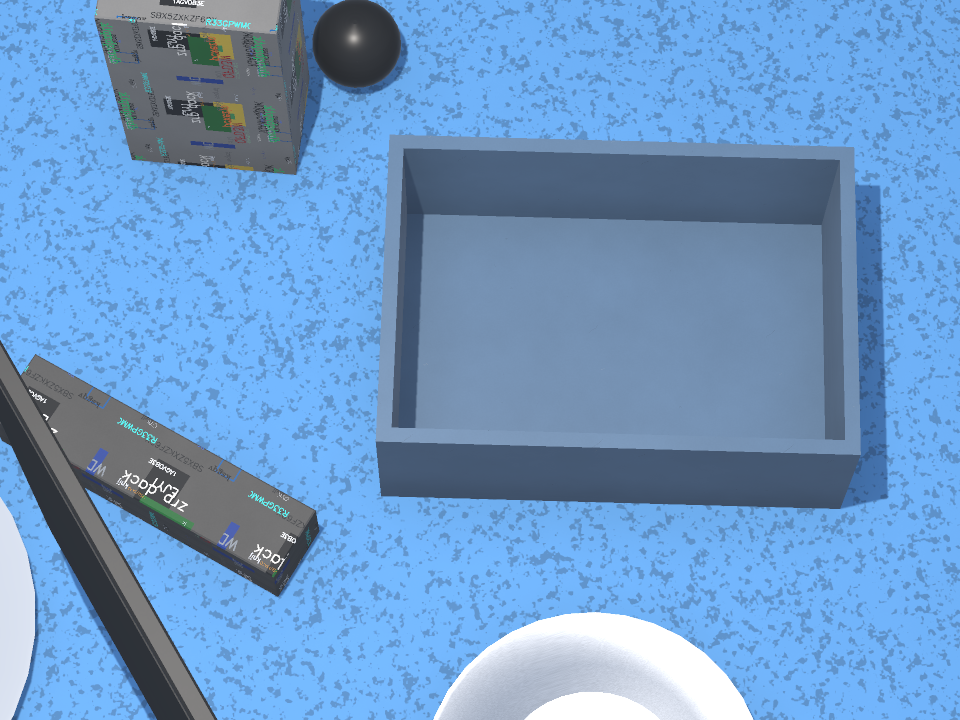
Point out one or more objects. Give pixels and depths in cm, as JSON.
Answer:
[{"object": "bin", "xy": [619, 322], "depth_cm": 158.1}]

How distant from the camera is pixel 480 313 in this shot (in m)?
1.583

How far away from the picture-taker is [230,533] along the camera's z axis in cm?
149.9

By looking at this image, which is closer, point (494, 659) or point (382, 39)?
point (494, 659)

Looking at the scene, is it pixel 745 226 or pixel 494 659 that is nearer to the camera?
pixel 494 659

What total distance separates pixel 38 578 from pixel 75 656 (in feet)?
0.161

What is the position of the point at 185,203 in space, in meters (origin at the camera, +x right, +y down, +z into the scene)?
(-0.168, -0.089, 1.610)

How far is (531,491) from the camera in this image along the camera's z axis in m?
1.531

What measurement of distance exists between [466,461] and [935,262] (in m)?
0.307

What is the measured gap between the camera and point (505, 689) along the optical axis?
149.4 centimetres

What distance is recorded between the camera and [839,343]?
1501mm

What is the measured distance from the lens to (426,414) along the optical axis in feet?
5.120

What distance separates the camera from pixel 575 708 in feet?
4.918

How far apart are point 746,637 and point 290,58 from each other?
0.399 metres

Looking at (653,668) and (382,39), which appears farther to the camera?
(382,39)

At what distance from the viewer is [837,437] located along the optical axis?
1.498 m

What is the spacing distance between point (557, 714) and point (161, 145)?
39.4cm

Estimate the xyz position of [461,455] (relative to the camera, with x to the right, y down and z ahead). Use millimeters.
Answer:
(-10, 50, 1480)
